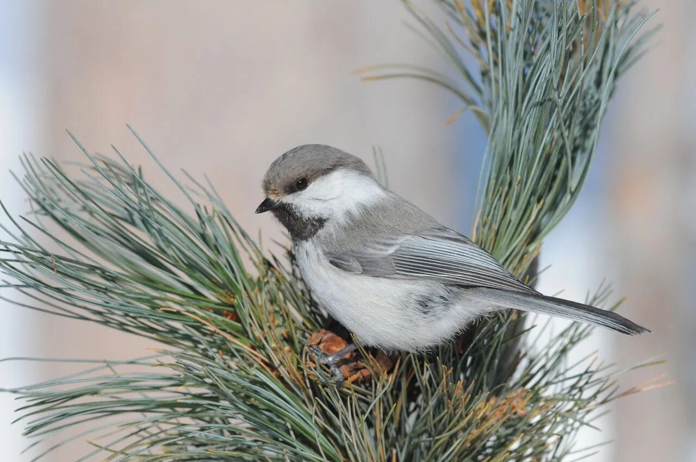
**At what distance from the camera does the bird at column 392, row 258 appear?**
Depth: 26.9 cm.

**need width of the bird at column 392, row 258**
Looks like 5.9 cm.

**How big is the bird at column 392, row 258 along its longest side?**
My estimate is 12.6 cm.

